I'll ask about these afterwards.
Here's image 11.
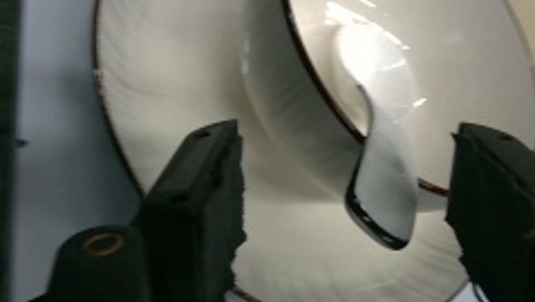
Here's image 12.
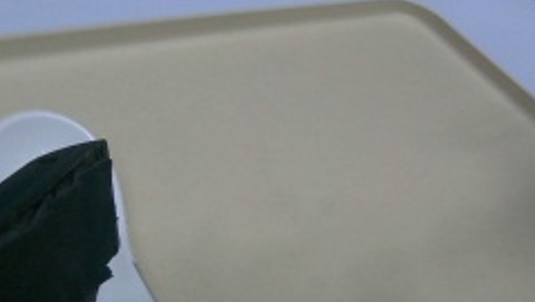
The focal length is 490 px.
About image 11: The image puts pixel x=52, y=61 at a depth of 162 mm.
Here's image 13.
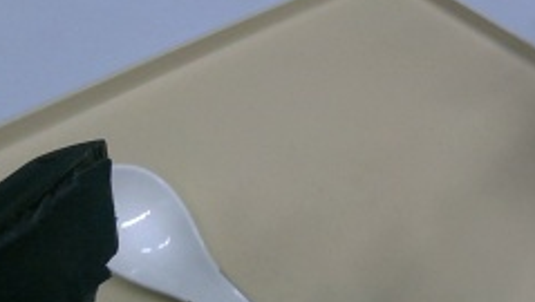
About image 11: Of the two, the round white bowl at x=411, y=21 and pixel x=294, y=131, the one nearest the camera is pixel x=294, y=131.
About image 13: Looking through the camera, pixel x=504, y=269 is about 230 mm away.
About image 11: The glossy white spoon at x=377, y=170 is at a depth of 102 mm.
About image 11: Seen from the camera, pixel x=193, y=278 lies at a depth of 75 mm.
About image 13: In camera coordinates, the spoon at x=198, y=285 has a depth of 209 mm.
